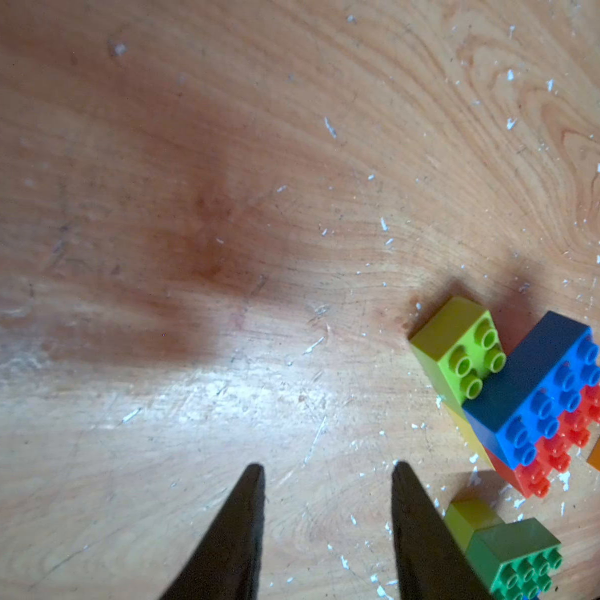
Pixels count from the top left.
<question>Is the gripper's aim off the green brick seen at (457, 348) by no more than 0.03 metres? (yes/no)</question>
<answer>no</answer>
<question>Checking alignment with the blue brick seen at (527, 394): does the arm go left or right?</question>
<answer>right</answer>
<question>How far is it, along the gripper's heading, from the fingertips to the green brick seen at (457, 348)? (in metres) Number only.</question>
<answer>0.055</answer>
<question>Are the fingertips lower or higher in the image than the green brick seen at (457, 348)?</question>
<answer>lower</answer>
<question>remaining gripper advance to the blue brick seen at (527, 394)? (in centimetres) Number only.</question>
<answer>4.8</answer>
